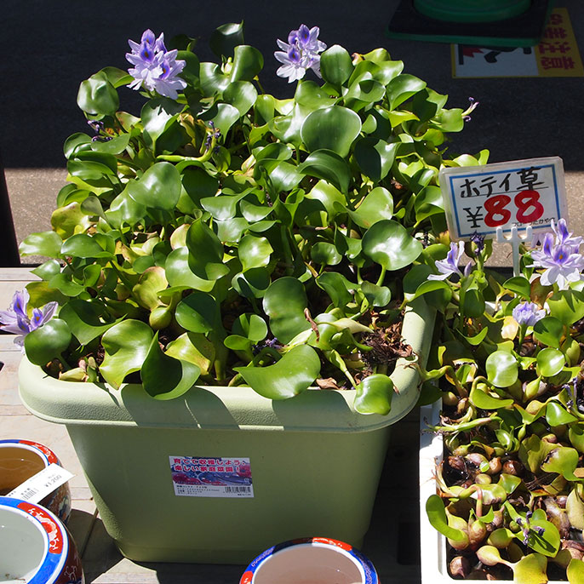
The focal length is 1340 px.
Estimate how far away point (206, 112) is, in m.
1.57
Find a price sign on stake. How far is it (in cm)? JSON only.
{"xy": [503, 196], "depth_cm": 146.1}
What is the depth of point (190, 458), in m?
1.32
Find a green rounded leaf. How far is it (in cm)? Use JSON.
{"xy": [284, 374], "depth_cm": 126.4}
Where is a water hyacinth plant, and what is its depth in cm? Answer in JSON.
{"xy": [242, 221], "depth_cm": 138.5}
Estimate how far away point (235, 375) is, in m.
1.35
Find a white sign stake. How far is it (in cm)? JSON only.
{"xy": [515, 243], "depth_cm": 146.3}
